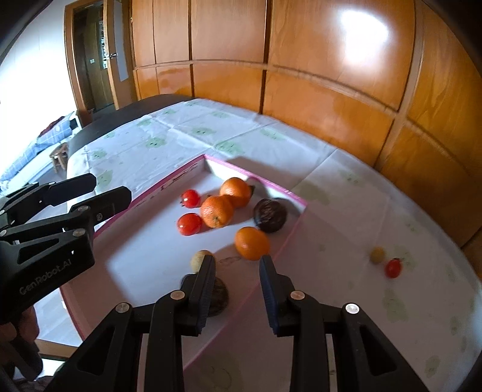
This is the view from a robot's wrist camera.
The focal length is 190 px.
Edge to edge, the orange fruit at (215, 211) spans 4.0 cm.
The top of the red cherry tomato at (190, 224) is 2.8 cm above the table.
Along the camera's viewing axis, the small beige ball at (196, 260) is 18.0 cm out.
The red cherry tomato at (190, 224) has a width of 3.1 cm.
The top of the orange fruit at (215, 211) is 3.9 cm above the table.
